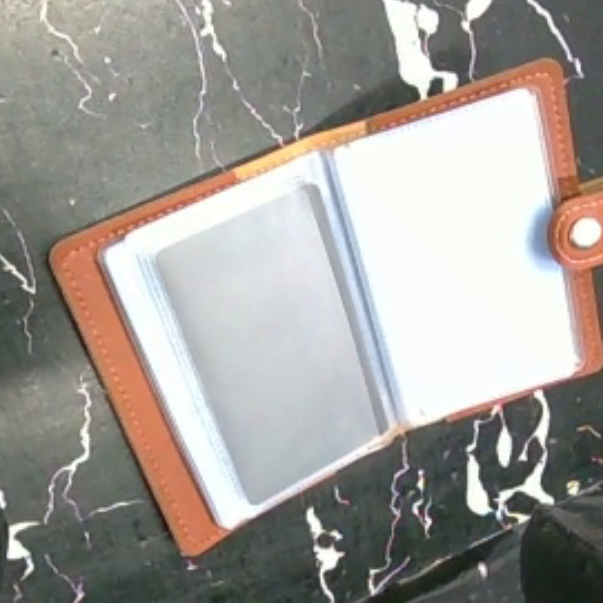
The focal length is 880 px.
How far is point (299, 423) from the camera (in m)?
0.270
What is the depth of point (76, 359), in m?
0.248
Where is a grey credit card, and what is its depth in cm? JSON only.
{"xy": [252, 285], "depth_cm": 25.1}
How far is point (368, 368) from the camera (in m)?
0.274
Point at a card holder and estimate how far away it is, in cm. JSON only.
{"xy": [592, 225], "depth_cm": 25.5}
